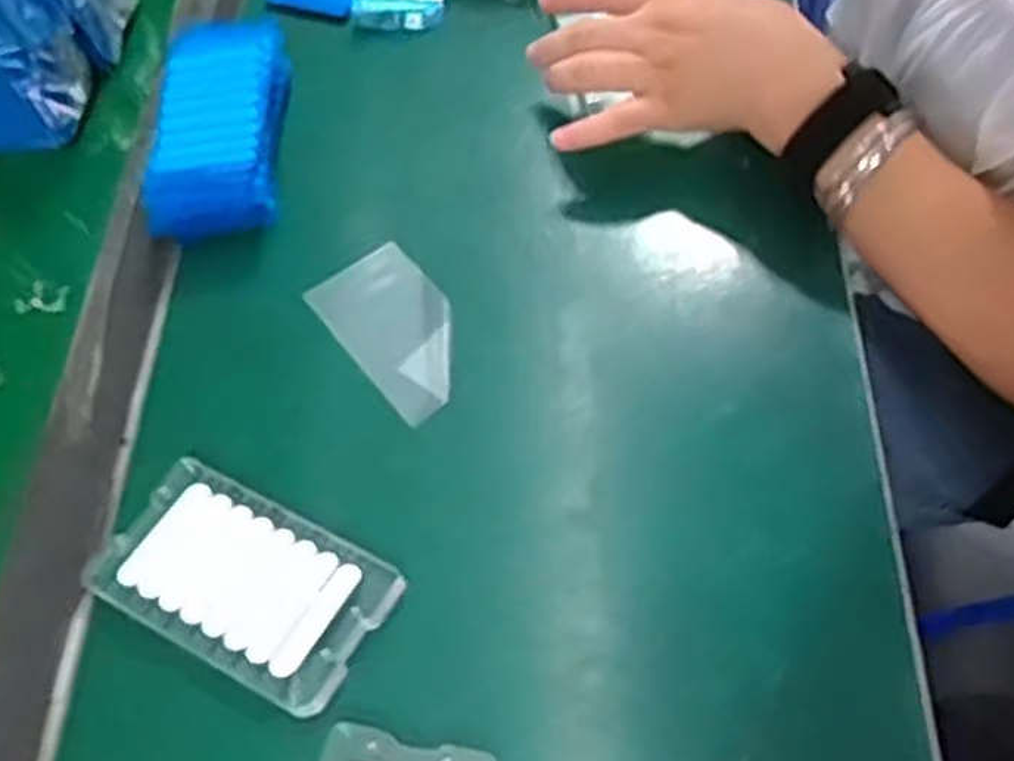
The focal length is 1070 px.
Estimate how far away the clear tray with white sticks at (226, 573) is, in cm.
45.6
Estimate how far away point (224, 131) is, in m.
0.57
